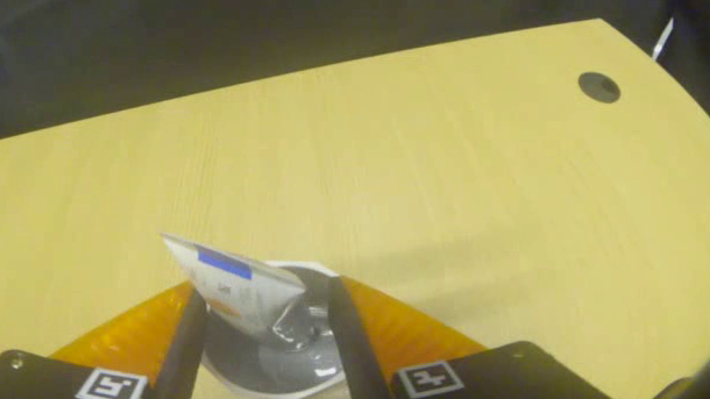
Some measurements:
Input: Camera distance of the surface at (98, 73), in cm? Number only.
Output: 40
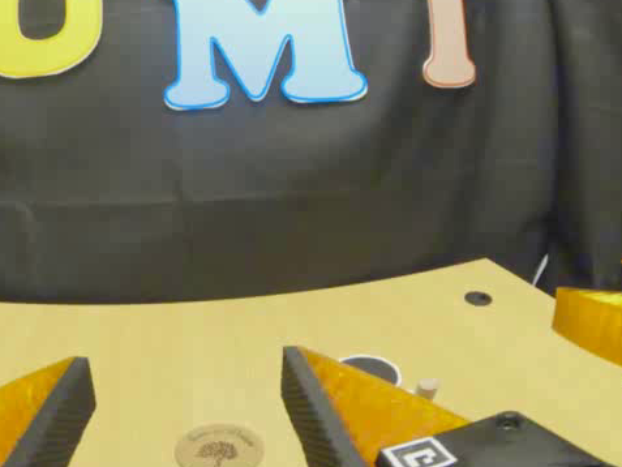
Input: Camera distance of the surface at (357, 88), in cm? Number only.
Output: 69
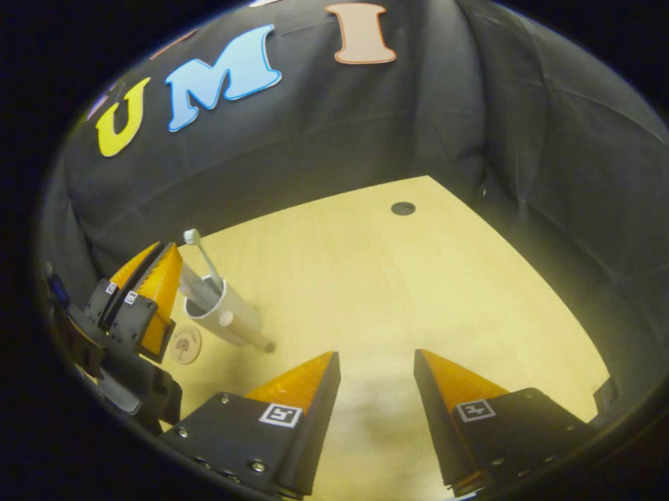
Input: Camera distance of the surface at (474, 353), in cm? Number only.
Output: 21
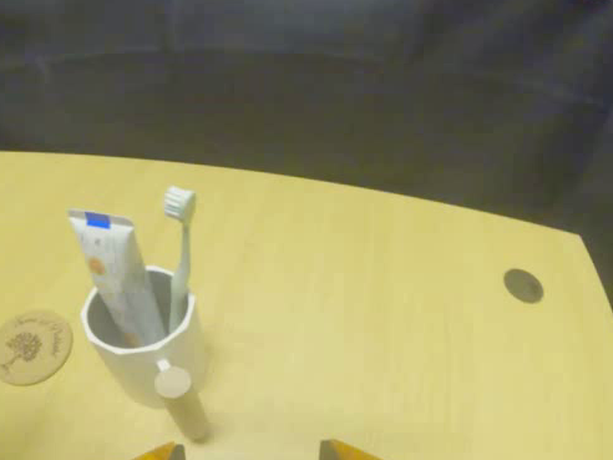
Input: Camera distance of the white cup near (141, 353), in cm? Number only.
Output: 21
